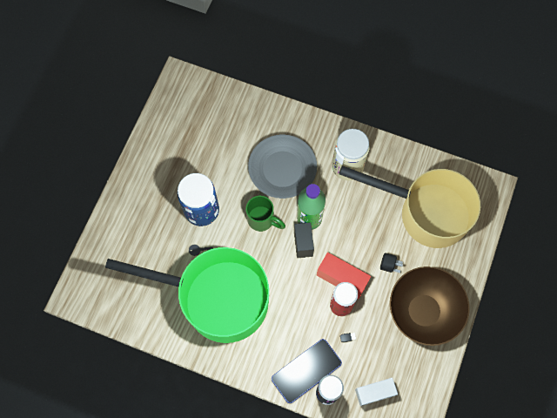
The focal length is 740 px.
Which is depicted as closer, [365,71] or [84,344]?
[84,344]

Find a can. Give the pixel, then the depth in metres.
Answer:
(329, 389), 1.535 metres

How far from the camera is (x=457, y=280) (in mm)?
1679

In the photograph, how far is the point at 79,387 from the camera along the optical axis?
7.943 feet

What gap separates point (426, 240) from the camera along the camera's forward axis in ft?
5.683

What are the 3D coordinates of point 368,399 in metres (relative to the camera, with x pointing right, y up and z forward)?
(0.198, -0.417, 1.616)

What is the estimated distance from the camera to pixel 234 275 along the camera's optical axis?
1746mm

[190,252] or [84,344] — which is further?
[84,344]

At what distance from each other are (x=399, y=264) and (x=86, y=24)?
174.8 cm

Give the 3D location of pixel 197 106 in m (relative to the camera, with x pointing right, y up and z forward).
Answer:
(-0.207, 0.263, 1.892)

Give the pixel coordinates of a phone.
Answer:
(306, 371)

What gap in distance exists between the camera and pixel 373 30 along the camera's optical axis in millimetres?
2847

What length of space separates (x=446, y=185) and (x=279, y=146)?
423 mm

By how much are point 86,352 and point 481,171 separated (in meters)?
1.424

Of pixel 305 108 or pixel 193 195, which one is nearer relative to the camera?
pixel 193 195

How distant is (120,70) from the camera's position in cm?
279.4

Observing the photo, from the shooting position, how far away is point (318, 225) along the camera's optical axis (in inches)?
69.70

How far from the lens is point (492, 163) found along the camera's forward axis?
267.1 cm

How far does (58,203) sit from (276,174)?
3.662 feet
